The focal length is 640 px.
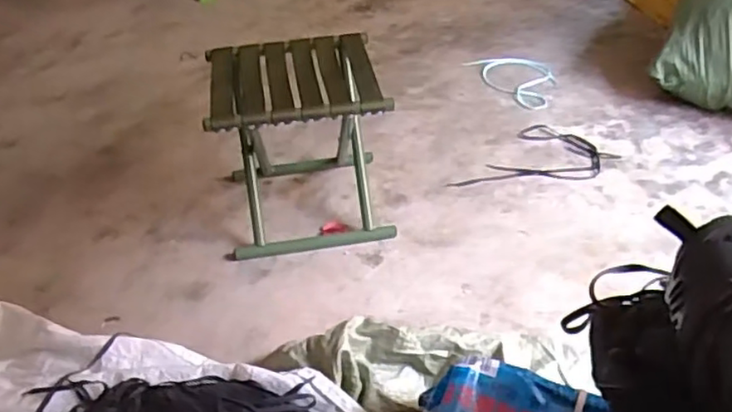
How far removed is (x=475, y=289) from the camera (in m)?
1.116

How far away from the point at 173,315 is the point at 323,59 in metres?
0.529

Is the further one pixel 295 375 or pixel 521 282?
pixel 521 282

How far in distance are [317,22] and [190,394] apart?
57.54 inches

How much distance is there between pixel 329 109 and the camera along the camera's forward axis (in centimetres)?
104.1

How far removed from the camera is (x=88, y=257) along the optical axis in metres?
1.224

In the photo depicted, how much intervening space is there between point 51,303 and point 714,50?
4.809 ft

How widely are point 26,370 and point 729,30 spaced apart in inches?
60.30

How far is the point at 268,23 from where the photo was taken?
2.074 meters

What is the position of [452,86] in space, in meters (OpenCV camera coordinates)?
(0.227, -0.312, 1.680)

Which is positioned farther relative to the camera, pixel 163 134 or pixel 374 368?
pixel 163 134

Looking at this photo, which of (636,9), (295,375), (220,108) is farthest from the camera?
(636,9)

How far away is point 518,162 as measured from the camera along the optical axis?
1397 millimetres

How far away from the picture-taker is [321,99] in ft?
3.476

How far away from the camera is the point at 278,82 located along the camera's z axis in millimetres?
1128

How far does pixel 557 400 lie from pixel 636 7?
65.62 inches

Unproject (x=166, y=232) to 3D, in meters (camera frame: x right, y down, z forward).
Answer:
(-0.396, 0.052, 1.274)

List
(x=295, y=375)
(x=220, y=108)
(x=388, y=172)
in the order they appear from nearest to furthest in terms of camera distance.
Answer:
(x=295, y=375)
(x=220, y=108)
(x=388, y=172)

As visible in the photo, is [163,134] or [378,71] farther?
[378,71]

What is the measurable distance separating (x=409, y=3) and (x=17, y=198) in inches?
52.24

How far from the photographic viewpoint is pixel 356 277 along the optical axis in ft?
3.814

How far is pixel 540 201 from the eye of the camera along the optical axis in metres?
1.303

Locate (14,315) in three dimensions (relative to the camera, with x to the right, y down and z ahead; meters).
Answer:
(-0.584, 0.181, 1.066)
